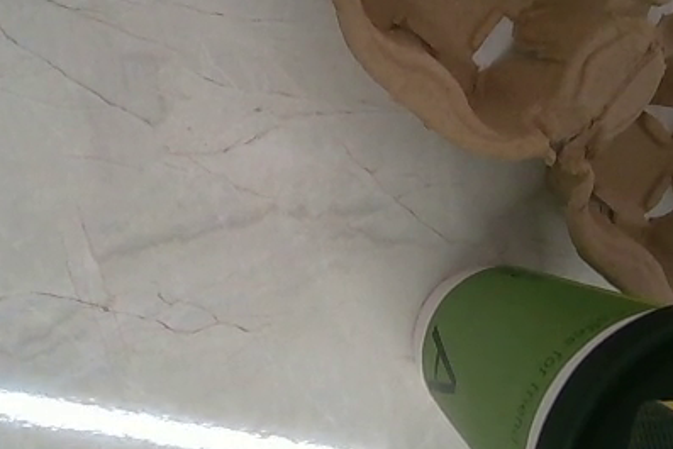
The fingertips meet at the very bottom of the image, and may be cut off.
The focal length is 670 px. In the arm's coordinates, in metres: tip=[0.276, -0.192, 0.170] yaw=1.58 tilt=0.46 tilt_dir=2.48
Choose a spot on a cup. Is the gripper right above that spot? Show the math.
Cup: at (495, 365)
Spot straight below the gripper: (174, 248)
Gap right in the image ≈ 0.088 m
Gap up in the image ≈ -0.029 m
Image right, in the arm's axes = (cos(yaw), sin(yaw)) = (cos(1.58), sin(1.58)) = (-0.009, 1.000)
Image up, in the arm's axes = (-sin(yaw), cos(yaw)) = (-1.000, -0.009)
Move = gap right * image right + gap up * image up = 0.088 * (-0.009, 1.000) + (-0.029) * (-1.000, -0.009) = (0.028, 0.088) m
New position = tip + move = (0.276, -0.192) + (0.028, 0.088) = (0.304, -0.104) m
Length of the move = sqrt(0.028^2 + 0.088^2) = 0.092 m
Lined up (within 0.02 m)? 0.092 >= 0.02, so no
